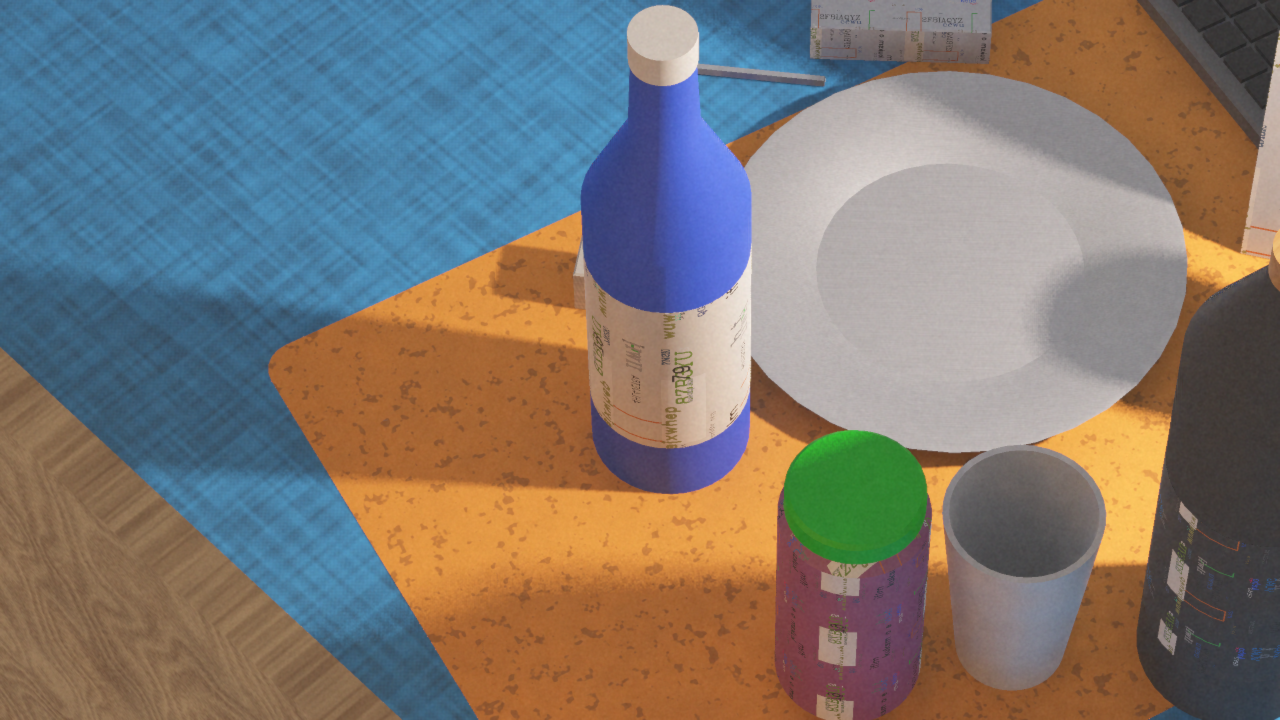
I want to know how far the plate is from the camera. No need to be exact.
7 feet from the camera.
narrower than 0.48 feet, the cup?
Yes
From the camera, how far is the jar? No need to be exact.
Estimated at 6 feet.
